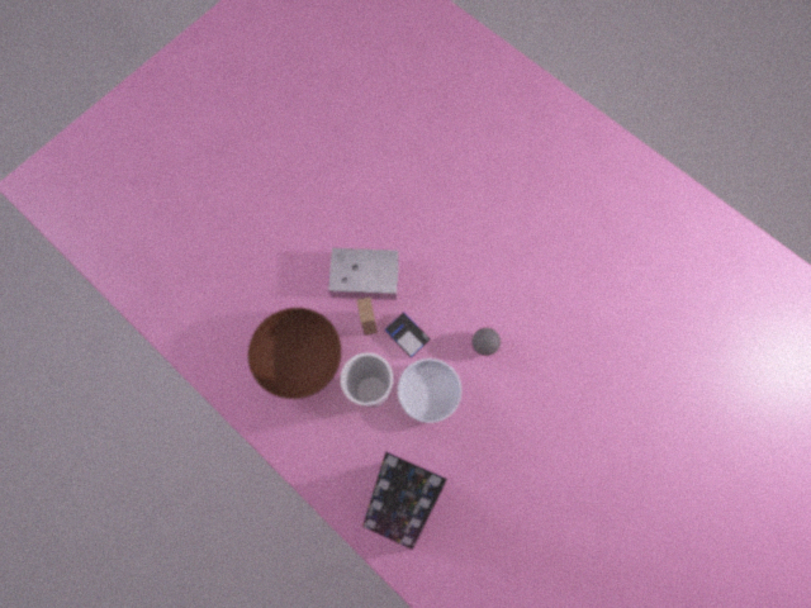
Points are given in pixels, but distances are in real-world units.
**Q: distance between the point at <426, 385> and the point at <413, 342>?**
6.6 cm.

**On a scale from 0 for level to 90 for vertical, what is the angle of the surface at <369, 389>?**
0 degrees.

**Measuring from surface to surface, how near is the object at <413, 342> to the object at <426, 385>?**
1.4 cm.

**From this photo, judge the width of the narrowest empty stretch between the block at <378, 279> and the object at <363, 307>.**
2.0 cm.

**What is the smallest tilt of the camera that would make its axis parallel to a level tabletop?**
73 degrees.

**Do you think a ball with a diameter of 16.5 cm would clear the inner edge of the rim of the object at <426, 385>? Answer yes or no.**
No.

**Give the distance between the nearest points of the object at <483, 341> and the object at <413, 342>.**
6.1 cm.

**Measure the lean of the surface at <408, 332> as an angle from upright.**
90 degrees.

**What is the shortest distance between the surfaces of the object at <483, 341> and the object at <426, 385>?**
4.4 cm.

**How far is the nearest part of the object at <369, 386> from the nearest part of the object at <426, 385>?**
1.2 cm.

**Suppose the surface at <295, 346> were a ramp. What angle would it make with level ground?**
1 degree.

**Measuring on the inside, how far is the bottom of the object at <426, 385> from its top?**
2.3 cm.

